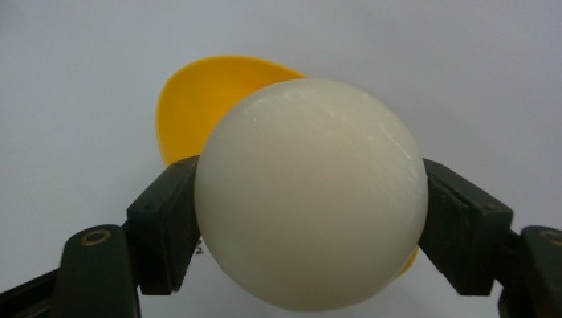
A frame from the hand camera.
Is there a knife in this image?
no

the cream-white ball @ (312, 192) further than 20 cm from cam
no

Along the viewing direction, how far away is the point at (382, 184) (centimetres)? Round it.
Looks like 8 cm.

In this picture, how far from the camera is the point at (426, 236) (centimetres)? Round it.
It's 8 cm away.

